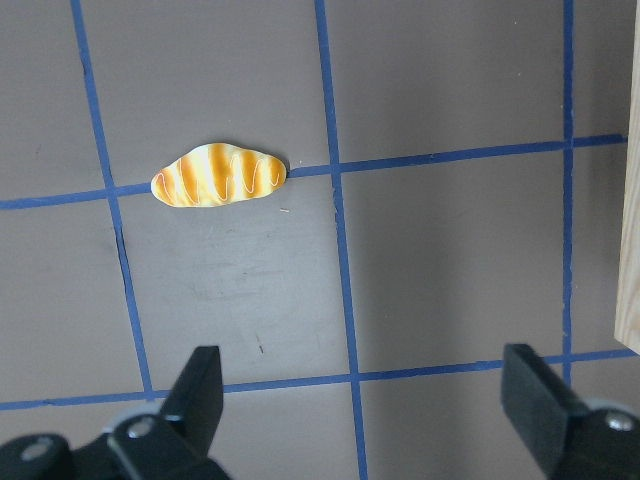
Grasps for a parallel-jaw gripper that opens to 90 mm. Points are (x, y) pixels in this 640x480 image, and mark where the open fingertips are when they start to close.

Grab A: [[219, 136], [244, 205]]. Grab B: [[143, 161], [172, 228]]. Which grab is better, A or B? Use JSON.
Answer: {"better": "A", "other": "slips"}

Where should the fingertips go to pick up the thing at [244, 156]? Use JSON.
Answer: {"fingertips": [[210, 133], [229, 212]]}

